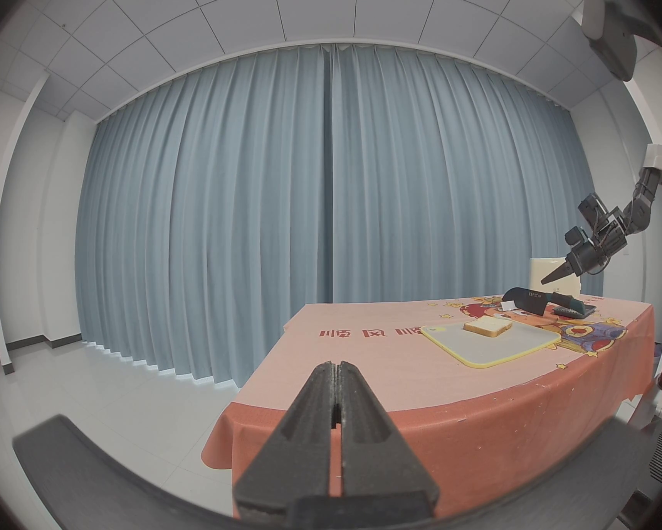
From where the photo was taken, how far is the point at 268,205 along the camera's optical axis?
1234 millimetres

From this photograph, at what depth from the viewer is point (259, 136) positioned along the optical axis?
3.992 feet

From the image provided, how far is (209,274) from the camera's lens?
1.26m

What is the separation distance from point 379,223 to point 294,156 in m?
0.71

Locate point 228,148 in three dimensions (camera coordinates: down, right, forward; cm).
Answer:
(-85.5, -75.3, 124.6)

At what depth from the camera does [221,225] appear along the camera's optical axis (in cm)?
126.4

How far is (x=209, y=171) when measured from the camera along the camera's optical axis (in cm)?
122.5

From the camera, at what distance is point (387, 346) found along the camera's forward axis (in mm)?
346

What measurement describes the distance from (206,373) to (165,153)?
71.40 inches

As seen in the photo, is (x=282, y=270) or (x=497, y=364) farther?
(x=282, y=270)

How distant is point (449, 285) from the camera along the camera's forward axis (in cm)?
122.1

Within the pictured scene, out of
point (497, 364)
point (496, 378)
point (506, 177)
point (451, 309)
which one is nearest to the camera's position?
point (496, 378)

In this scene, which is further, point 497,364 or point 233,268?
point 233,268

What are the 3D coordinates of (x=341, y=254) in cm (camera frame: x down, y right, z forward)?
(-6.1, 6.1, 119.9)

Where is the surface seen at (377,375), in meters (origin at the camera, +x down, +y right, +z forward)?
(0.154, 0.064, 0.253)

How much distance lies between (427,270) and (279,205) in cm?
103.3

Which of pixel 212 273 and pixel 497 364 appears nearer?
pixel 497 364

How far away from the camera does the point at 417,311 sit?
0.59 meters

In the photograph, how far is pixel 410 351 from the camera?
0.32 metres

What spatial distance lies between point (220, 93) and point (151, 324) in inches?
78.47

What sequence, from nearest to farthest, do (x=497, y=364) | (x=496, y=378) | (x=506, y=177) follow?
(x=496, y=378), (x=497, y=364), (x=506, y=177)

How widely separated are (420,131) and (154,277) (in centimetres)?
229.3

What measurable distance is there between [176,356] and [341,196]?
1.72 meters
